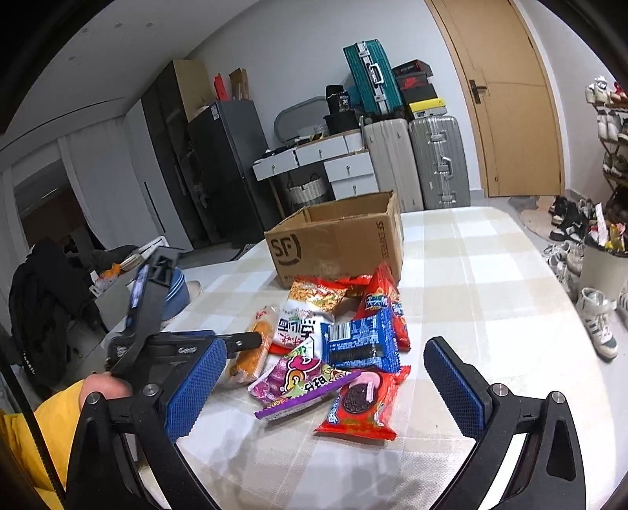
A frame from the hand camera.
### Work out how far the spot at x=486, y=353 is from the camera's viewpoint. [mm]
208

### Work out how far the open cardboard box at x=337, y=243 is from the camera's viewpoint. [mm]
379

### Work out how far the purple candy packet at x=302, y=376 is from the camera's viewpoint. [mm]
221

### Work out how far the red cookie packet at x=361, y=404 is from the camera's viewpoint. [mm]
187

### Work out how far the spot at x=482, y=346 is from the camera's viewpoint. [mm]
218

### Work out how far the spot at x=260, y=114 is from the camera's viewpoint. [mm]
2288

